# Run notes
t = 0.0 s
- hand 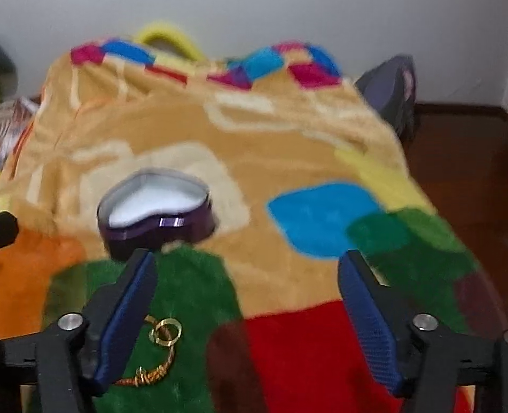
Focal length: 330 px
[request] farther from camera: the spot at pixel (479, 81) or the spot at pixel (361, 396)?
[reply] spot at pixel (479, 81)
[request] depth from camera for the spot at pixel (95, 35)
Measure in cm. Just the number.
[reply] 132.4
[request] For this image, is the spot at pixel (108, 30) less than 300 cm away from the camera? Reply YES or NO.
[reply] YES
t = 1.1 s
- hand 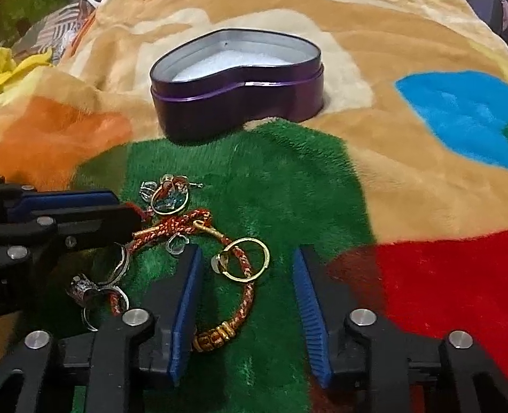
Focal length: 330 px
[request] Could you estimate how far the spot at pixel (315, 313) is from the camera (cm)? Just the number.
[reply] 8.7
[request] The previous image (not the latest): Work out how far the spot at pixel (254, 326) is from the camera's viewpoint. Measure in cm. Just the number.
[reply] 20.8
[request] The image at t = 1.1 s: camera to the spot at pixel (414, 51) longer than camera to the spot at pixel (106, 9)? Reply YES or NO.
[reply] NO
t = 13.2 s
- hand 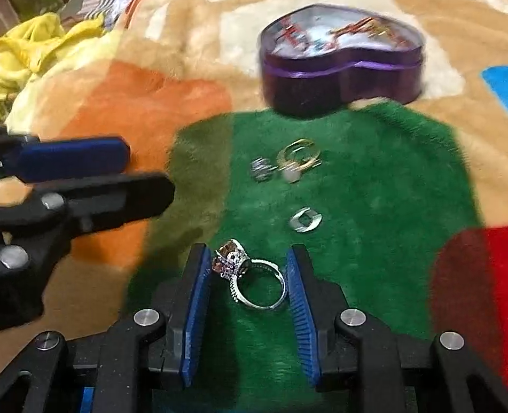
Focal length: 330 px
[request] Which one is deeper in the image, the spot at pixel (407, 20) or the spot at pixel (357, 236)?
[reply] spot at pixel (407, 20)
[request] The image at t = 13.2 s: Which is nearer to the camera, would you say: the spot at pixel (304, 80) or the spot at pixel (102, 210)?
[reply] spot at pixel (102, 210)
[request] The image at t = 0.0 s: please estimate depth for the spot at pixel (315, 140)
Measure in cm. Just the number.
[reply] 40.9
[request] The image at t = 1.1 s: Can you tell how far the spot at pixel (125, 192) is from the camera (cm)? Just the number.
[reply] 16.0
